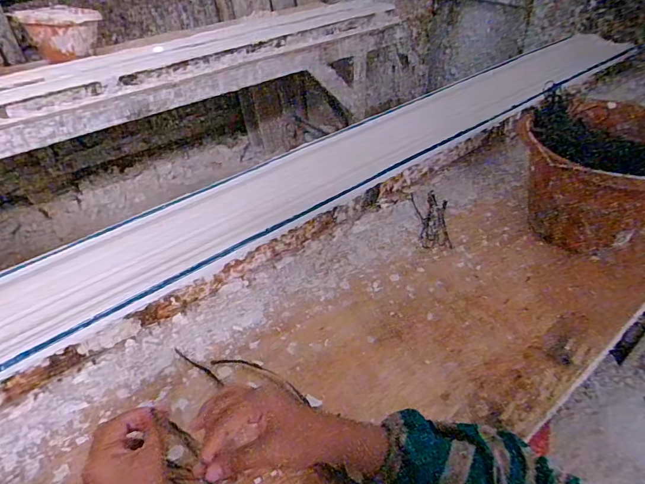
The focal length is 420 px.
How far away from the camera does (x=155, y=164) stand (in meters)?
2.515

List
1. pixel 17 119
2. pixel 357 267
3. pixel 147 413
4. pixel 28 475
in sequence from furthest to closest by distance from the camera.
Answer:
pixel 17 119 → pixel 357 267 → pixel 28 475 → pixel 147 413

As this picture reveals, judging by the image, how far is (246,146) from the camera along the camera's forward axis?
2.689 metres

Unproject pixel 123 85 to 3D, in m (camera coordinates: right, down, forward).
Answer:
(-0.626, -0.491, 1.332)

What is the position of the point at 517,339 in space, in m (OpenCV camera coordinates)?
(0.243, 0.121, 0.526)

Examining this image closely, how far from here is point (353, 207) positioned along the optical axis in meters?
0.728

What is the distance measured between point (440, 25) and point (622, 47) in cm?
111.4

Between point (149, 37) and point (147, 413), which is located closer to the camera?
point (147, 413)

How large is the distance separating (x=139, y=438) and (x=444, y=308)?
0.400m

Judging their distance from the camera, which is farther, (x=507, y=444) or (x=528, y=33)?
(x=528, y=33)

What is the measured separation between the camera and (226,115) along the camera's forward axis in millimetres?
2599

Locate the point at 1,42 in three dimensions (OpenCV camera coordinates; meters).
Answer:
(-1.430, -0.889, 1.885)

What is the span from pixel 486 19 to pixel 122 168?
6.651ft

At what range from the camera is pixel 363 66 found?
6.406 ft

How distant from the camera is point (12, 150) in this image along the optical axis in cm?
120.4

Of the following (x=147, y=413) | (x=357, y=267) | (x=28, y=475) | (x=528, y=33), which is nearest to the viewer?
(x=147, y=413)

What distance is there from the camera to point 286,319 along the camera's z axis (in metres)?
0.582

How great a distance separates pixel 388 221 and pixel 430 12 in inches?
68.30

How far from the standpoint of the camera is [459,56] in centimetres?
207.7

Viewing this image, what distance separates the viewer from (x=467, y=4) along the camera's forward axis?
1.898m

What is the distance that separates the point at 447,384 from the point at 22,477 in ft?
1.542

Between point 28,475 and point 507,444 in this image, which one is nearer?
point 507,444

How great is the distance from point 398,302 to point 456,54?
187.2cm
